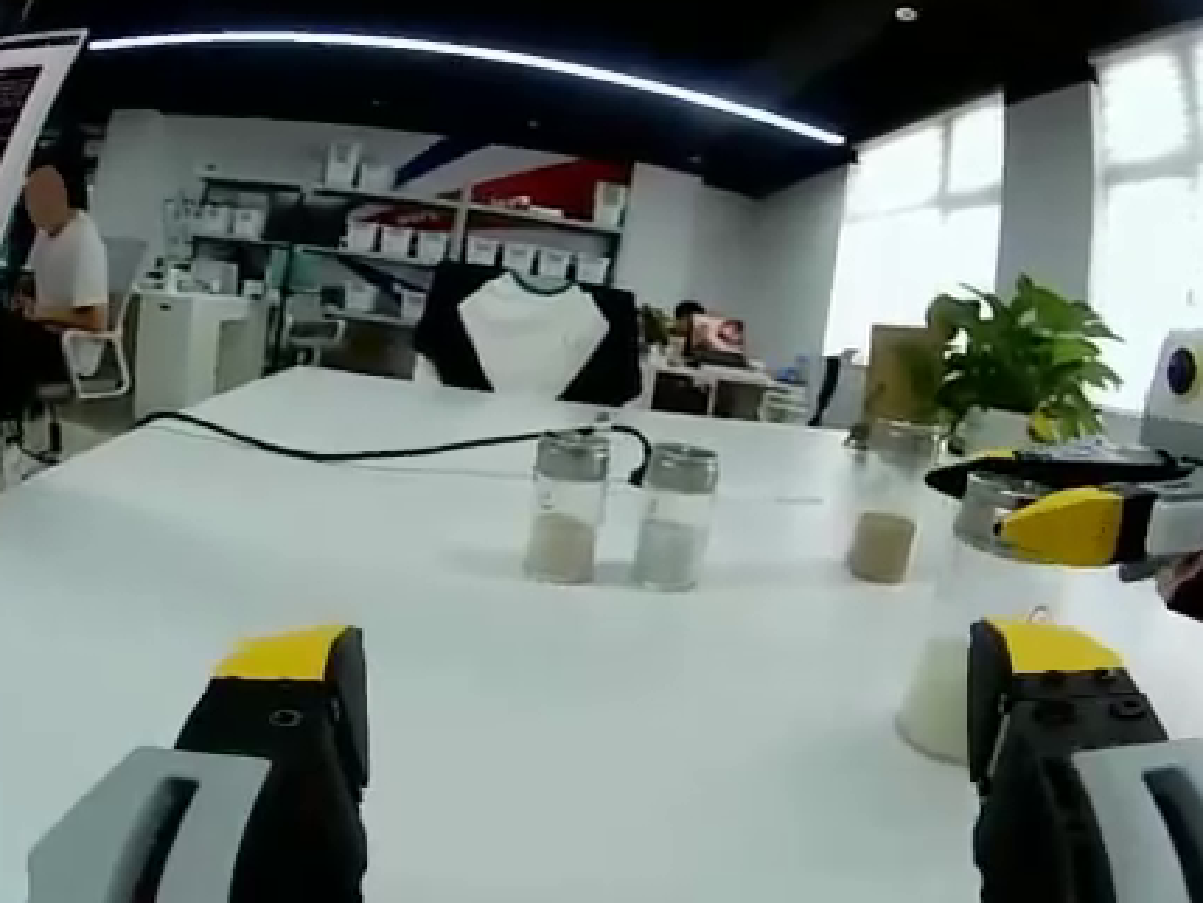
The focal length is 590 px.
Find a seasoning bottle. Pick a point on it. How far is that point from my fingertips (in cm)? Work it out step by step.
Where the fingertips would meet: at (662, 599), depth ≈ 12.4 cm
Seasoning bottle: at (570, 455), depth ≈ 34.0 cm
Ahead = object depth - fingertip depth = 34.0 - 12.4 = 21.6 cm
Right of the fingertips ≈ -5.8 cm
Down from the fingertips ≈ -0.1 cm
Distance = √(ahead² + right² + down²) = √(21.6² + (-5.8)² + (-0.1)²) = 22.4 cm
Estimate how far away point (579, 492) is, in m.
0.339
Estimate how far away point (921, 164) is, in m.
3.477
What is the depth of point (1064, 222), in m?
2.314
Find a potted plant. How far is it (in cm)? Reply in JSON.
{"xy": [1024, 365], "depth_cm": 82.1}
